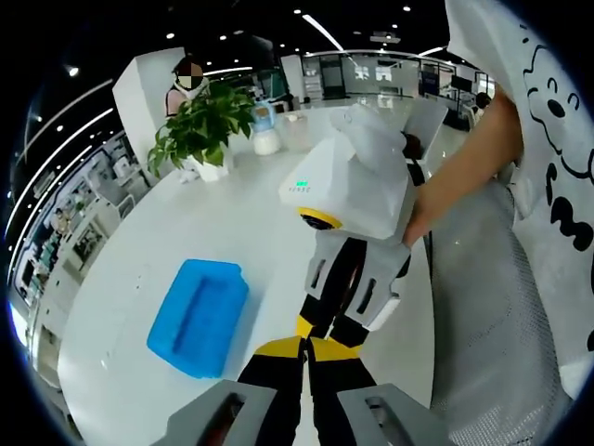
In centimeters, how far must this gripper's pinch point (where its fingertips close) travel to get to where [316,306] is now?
5.0

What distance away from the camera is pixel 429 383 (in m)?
0.157

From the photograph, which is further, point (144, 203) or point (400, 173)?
point (144, 203)

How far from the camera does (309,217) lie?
4.30 inches

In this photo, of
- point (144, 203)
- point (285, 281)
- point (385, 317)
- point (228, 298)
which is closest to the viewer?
point (385, 317)

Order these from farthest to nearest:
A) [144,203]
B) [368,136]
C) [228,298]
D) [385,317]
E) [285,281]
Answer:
[144,203], [285,281], [228,298], [385,317], [368,136]

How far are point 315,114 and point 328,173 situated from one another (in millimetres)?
1260

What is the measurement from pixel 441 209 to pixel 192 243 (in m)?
0.466

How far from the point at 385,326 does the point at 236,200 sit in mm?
451

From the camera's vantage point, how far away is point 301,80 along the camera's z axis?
3696mm

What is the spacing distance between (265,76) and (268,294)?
495.8cm

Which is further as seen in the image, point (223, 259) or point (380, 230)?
point (223, 259)

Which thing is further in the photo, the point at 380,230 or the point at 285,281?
the point at 285,281

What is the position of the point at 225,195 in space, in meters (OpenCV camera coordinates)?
(-0.237, -0.126, 0.521)

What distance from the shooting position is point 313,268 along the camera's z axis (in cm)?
17.9

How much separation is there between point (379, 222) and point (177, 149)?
0.608m

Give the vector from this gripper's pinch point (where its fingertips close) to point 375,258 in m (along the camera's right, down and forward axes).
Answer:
(0.047, -0.044, 0.024)

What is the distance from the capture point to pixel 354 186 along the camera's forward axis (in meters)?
0.097

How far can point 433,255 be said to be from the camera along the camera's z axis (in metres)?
0.282

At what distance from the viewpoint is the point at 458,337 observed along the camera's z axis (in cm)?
18.3

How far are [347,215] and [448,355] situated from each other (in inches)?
9.65

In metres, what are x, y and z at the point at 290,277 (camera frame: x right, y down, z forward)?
(-0.026, 0.060, 0.303)

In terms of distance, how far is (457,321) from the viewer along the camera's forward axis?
0.654 feet

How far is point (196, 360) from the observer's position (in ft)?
0.712

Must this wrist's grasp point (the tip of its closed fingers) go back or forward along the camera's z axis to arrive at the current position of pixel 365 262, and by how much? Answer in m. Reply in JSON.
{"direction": "forward", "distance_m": 0.029}

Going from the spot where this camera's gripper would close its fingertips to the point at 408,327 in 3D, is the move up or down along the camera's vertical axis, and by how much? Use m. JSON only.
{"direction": "down", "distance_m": 0.058}

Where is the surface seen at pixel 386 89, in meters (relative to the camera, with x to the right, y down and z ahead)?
(2.073, -3.911, 3.717)
